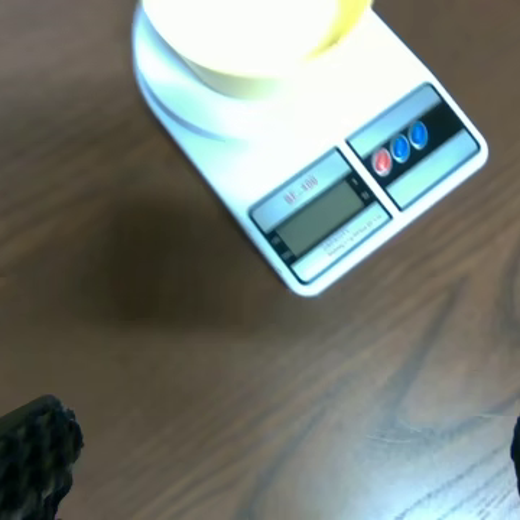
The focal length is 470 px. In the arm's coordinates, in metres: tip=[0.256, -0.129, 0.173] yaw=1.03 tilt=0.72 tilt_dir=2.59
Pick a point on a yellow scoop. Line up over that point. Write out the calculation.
Yellow scoop: pixel (244, 42)
Where the gripper would land: (294, 400)
Gap right in the image ≈ -0.031 m
Gap up in the image ≈ 0.201 m
Image right, in the arm's axes = (cos(yaw), sin(yaw)) = (cos(1.03), sin(1.03)) = (0.515, 0.857)
Image up, in the arm's axes = (-sin(yaw), cos(yaw)) = (-0.857, 0.515)
Move = gap right × image right + gap up × image up = -0.031 × (0.515, 0.857) + 0.201 × (-0.857, 0.515) = (-0.188, 0.077) m
New position = tip + move = (0.256, -0.129) + (-0.188, 0.077) = (0.068, -0.052) m
Distance to move = √((-0.188)² + 0.077²) = 0.203 m
Lined up before moving (within 0.02 m)? 0.203 ≥ 0.02, so no
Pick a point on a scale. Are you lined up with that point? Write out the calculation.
Scale: pixel (328, 159)
Where the gripper would land: (294, 400)
Gap right in the image ≈ 0.018 m
Gap up in the image ≈ 0.138 m
Image right, in the arm's axes = (cos(yaw), sin(yaw)) = (cos(1.03), sin(1.03)) = (0.515, 0.857)
Image up, in the arm's axes = (-sin(yaw), cos(yaw)) = (-0.857, 0.515)
Move = gap right × image right + gap up × image up = 0.018 × (0.515, 0.857) + 0.138 × (-0.857, 0.515) = (-0.109, 0.086) m
New position = tip + move = (0.256, -0.129) + (-0.109, 0.086) = (0.147, -0.043) m
Distance to move = √((-0.109)² + 0.086²) = 0.139 m
Lined up (within 0.02 m)? 0.139 ≥ 0.02, so no
